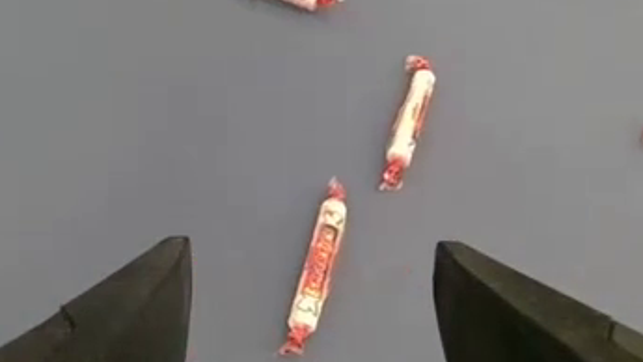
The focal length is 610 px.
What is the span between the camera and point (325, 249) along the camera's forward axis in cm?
28.0

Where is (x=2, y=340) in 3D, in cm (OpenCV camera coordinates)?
(-13.2, 6.6, 23.9)

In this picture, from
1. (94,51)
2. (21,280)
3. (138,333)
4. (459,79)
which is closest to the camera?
(138,333)

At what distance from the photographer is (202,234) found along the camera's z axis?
0.280m

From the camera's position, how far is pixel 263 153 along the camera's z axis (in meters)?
0.308

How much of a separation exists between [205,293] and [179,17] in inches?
6.42

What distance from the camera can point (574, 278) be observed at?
0.314 metres

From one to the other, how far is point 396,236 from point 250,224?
72 millimetres

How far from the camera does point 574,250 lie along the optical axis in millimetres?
322

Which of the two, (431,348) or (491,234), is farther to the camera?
(491,234)

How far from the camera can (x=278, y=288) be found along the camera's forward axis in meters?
0.277

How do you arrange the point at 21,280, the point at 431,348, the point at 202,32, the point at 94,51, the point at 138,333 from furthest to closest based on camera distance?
the point at 202,32
the point at 94,51
the point at 431,348
the point at 21,280
the point at 138,333

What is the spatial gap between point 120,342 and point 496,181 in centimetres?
29.0

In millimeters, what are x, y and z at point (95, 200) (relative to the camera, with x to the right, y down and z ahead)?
(-106, 9, 276)

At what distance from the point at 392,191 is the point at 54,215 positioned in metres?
0.165

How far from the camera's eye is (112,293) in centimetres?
7.8

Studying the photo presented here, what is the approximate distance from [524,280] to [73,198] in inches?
9.18

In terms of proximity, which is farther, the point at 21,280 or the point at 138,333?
the point at 21,280

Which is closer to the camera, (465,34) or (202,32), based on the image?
(202,32)

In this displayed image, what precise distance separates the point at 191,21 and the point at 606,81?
25.5cm

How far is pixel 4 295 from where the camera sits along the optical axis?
24.7 cm

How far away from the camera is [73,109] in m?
0.296

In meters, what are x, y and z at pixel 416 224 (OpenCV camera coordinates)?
(0.046, 0.021, 0.308)
